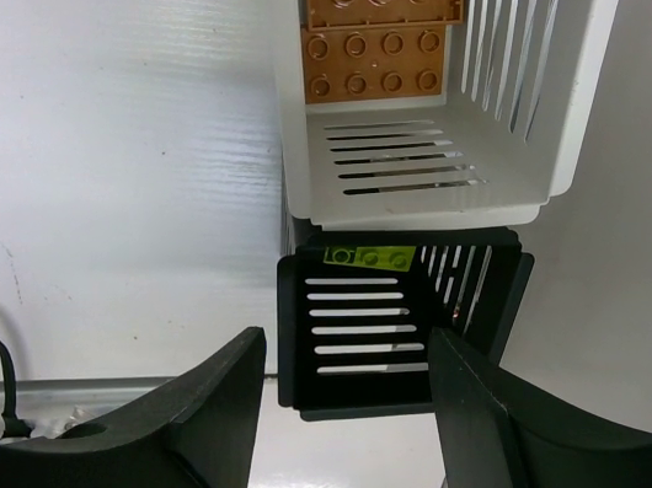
Depth estimate for the point at (159, 408), please. (Unit: centimeters) Just the number.
8.6
I'd like the distance from the camera to the point at (51, 338). (Unit: centimeters) Just the number.
28.5
Now find how far the point at (159, 408) is from the point at (19, 200). (Unit: centimeters) Just the number.
20.0
Quick one: depth of the point at (19, 200)? (Unit: centimeters) Just the number.
24.0
What is the distance between the camera and the point at (112, 95)? (Unit: centimeters) Just the number.
22.0
What's the camera depth reading for the point at (372, 370)? (Unit: centimeters) Just the number.
21.0
the depth at the point at (187, 186)? (Unit: centimeters) Just the number.
24.6
The point at (593, 357) is how far from the camera? (Unit: centimeters) Just the number.
34.6
